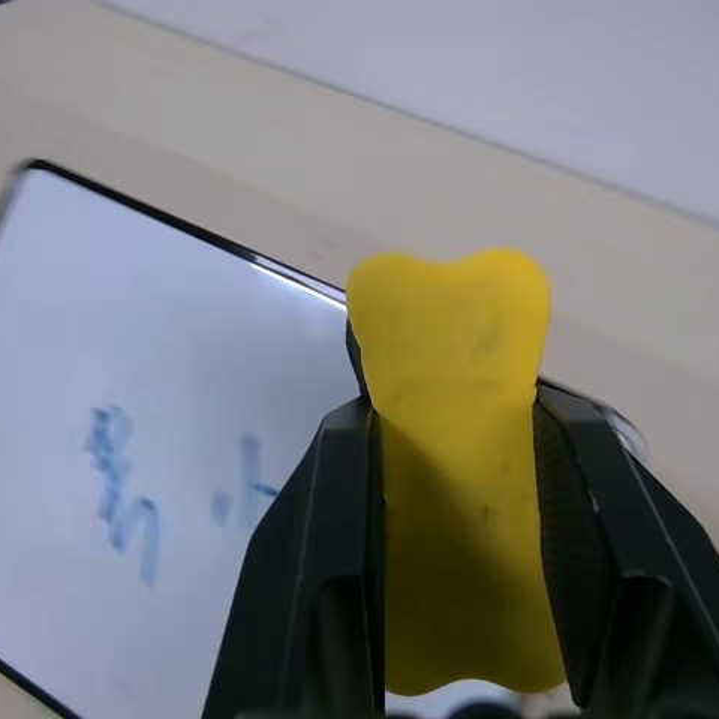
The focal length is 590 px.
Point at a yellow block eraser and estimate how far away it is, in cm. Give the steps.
Pixel: (459, 463)
Opposite edges: (446, 263), (465, 677)
Apparent size = √((465 - 446)² + (677 - 263)²) = 414 px
Physical size ≈ 6.5 cm
Distance = focal length · physical size / apparent size = 590 · 6.5 / 414 = 9.3 cm
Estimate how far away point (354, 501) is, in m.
0.067
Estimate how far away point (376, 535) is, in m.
0.068
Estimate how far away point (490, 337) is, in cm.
9.2
